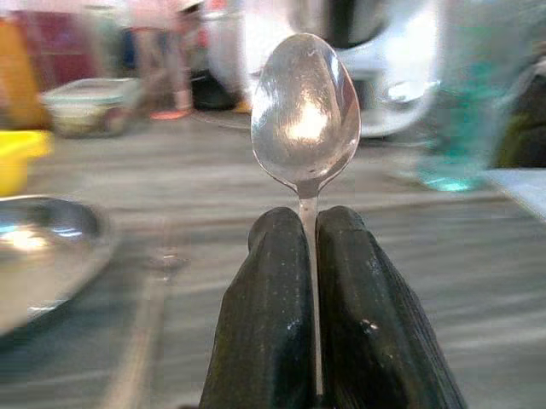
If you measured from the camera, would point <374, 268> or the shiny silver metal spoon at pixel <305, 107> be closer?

point <374, 268>

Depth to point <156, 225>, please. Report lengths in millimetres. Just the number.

292

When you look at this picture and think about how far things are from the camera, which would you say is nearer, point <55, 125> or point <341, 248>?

point <341, 248>

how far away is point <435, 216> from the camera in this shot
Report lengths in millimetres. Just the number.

310

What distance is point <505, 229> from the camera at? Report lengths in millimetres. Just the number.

290

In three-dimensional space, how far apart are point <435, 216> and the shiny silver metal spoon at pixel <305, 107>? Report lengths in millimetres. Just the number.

239

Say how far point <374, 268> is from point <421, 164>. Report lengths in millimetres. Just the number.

362

